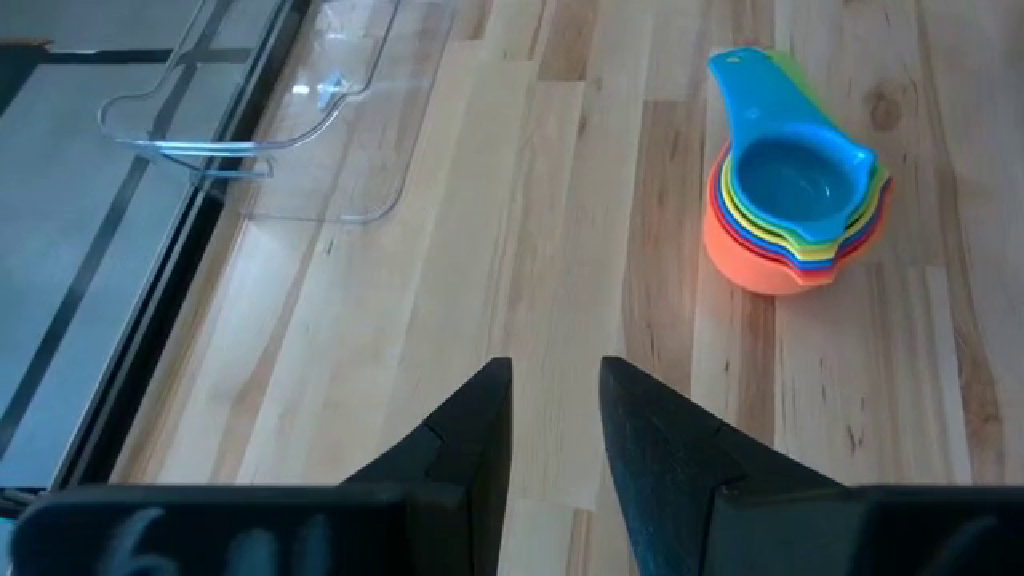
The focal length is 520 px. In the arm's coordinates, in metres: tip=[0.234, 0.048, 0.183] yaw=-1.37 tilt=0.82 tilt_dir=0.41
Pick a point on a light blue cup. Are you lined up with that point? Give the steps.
Light blue cup: at (802, 167)
Spot straight below the gripper: (612, 478)
Offset right in the image ~ 0.112 m
Offset up in the image ~ 0.145 m
Image right, in the arm's axes = (cos(yaw), sin(yaw)) = (cos(-1.37), sin(-1.37)) = (0.199, -0.980)
Image up, in the arm's axes = (-sin(yaw), cos(yaw)) = (0.980, 0.199)
Move = offset right * image right + offset up * image up = 0.112 * (0.199, -0.980) + 0.145 * (0.980, 0.199) = (0.164, -0.081) m
Target = tip + move = (0.234, 0.048) + (0.164, -0.081) = (0.398, -0.033) m
Distance to move = sqrt(0.164**2 + (-0.081)**2) = 0.183 m
Lined up (within 0.02 m)? 0.183 >= 0.02, so no
